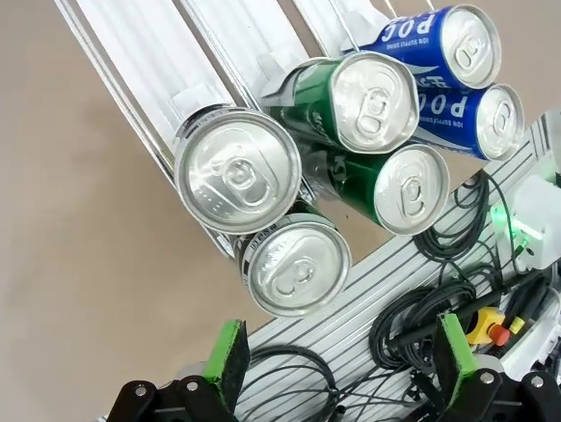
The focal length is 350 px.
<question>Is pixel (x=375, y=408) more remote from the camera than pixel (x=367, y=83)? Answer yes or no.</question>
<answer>yes</answer>
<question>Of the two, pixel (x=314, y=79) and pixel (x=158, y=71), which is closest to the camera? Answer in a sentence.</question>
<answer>The nearer one is pixel (x=314, y=79).</answer>
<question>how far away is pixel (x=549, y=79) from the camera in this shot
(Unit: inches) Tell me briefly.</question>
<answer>Somewhere near 14.5 inches.</answer>
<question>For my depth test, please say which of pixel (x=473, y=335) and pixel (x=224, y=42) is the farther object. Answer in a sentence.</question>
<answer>Pixel (x=473, y=335), it's more distant.</answer>
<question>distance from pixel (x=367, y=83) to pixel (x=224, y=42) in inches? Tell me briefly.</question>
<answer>Roughly 5.9 inches.</answer>
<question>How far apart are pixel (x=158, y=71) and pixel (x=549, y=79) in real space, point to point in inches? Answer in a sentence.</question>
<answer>It's about 19.7 inches.</answer>
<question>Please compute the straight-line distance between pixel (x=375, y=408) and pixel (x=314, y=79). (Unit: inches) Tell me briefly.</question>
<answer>28.4 inches or so.</answer>
